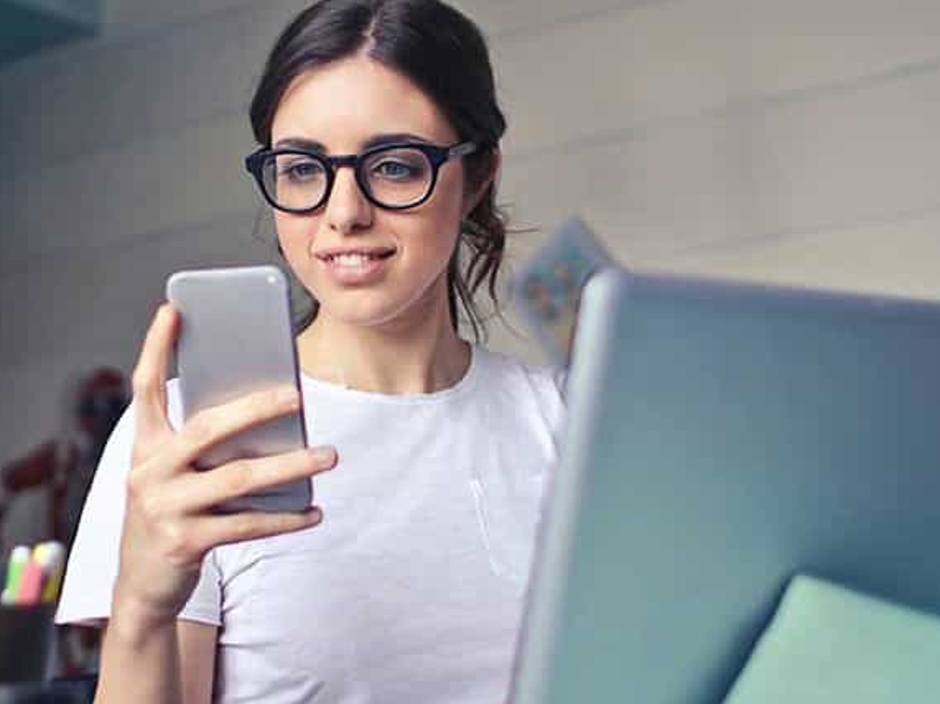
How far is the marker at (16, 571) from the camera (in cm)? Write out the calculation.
Edge pixels: (21, 545), (10, 604)
Physical span across the line of sight ≈ 3.5 cm
Span in the image = √((21 − 10)² + (604 − 545)²) = 60 px
Focal length ≈ 1530 px
Distance from the camera = focal length × physical span ÷ span in the image = 1530 × 3.5 ÷ 60 = 89.2 cm
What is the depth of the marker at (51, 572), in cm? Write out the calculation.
Edge pixels: (52, 540), (52, 604)
Physical span across the line of sight ≈ 3.6 cm
Span in the image = 604 − 540 = 64 px
Distance from the camera = focal length × physical span ÷ span in the image = 1530 × 3.6 ÷ 64 = 86.1 cm
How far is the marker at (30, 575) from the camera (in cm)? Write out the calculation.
Edge pixels: (39, 544), (26, 604)
Physical span across the line of sight ≈ 3.3 cm
Span in the image = √((39 − 26)² + (604 − 544)²) = 61 px
Distance from the camera = focal length × physical span ÷ span in the image = 1530 × 3.3 ÷ 61 = 82.8 cm
